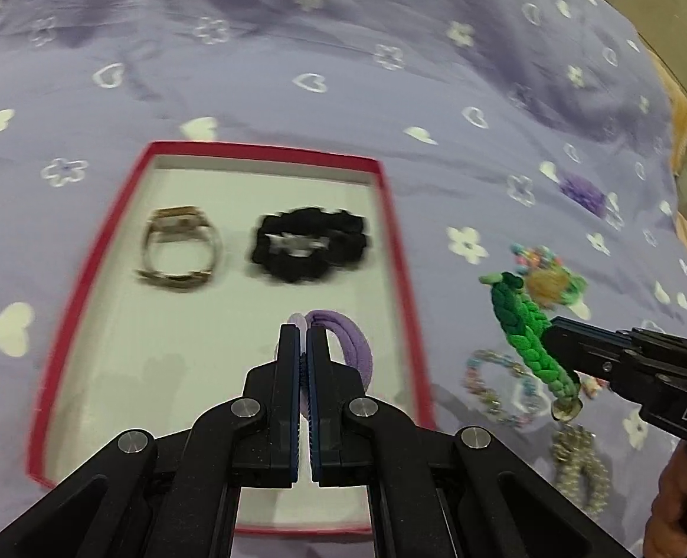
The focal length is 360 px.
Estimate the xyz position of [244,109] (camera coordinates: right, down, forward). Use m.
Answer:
(-0.102, -0.178, 0.345)

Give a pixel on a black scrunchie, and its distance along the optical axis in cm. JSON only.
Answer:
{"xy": [308, 244], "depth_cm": 25.7}

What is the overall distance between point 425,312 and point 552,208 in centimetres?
27.6

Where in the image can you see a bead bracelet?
[494,386]

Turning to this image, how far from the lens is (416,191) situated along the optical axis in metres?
0.344

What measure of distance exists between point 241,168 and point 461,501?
0.307m

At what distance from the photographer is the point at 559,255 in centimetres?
35.5

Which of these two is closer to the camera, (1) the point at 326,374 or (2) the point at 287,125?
(1) the point at 326,374

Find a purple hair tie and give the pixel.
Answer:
(347,341)

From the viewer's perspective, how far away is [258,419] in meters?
0.076

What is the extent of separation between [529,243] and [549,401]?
17.5 centimetres

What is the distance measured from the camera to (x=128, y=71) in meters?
0.307

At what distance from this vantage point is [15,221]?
0.200 m

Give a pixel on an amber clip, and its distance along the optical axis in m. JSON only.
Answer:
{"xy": [553, 281], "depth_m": 0.292}

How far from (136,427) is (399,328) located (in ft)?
0.584

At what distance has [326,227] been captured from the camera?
0.875 ft

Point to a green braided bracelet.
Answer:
(523, 327)

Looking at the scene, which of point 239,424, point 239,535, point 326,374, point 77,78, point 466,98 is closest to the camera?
point 239,424

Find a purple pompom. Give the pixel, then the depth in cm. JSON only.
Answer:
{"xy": [582, 191], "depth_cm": 42.9}

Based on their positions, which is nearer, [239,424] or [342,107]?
[239,424]

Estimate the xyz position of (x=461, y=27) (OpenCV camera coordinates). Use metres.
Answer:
(0.197, -0.379, 0.445)

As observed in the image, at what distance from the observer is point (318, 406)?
0.085m

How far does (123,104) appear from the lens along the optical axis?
299 mm
